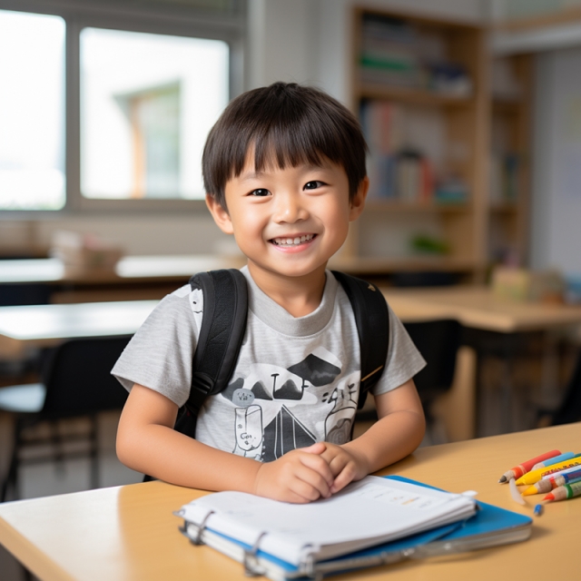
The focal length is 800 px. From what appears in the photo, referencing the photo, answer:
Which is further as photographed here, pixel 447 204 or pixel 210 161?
pixel 447 204

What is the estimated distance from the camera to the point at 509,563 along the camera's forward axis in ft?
2.24

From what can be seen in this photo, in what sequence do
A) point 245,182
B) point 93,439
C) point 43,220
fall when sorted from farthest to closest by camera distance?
1. point 43,220
2. point 93,439
3. point 245,182

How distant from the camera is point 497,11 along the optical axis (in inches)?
215

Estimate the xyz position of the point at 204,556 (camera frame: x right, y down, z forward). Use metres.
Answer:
(-0.07, 0.23, 0.69)

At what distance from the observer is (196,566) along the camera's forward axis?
2.19 ft

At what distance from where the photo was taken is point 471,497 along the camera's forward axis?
771 millimetres

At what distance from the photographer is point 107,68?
4.80 meters

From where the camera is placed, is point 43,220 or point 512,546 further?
point 43,220

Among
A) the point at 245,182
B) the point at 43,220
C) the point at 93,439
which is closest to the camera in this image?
the point at 245,182

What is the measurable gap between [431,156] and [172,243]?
2.03 m

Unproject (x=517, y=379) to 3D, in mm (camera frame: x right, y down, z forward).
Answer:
(1493, 581, 5277)

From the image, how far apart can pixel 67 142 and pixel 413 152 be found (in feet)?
7.60

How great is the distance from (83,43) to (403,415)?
4193 mm

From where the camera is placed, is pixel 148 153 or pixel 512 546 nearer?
pixel 512 546

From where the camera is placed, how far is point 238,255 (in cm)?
405

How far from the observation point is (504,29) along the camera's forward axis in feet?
17.8

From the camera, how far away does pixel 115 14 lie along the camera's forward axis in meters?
4.76

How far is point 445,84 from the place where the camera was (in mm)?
5520

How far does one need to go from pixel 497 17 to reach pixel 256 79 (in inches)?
68.6

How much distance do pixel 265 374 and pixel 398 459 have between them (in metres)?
0.20

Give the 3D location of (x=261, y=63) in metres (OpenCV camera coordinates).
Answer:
(-0.18, -1.43, 5.05)

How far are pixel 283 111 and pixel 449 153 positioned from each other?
16.3 ft
